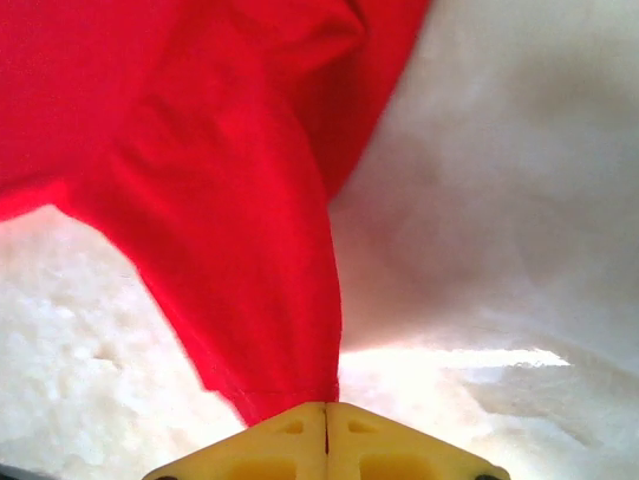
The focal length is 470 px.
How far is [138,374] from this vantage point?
23.2cm

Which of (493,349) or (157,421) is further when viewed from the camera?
(157,421)

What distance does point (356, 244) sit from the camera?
0.497 ft

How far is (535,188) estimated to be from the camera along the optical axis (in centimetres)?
12.0

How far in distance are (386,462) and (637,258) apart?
8.2 centimetres

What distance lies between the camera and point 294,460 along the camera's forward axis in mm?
68

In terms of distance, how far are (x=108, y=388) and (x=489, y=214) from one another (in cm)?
22.2

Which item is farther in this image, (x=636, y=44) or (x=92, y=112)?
(x=92, y=112)

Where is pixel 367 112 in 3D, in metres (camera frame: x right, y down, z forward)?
(0.015, -0.038, 0.141)

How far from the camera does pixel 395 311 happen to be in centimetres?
14.7

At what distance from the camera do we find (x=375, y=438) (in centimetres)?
7.4

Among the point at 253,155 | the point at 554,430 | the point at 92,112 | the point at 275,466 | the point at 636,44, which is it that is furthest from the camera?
the point at 92,112

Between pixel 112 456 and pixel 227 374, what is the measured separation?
0.13 m

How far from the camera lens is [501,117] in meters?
0.12

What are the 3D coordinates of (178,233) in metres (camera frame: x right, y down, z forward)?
(-0.058, -0.003, 0.193)

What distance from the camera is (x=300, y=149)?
0.486 feet

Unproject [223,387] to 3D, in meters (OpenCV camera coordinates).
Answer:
(-0.040, 0.061, 0.191)

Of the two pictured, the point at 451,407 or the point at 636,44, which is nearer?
the point at 636,44

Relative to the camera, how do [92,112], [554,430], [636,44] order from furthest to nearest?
[92,112] → [554,430] → [636,44]

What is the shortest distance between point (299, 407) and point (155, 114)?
0.15 m

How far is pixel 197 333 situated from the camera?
187 mm

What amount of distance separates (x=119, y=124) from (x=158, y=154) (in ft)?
0.10

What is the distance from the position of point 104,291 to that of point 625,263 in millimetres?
224
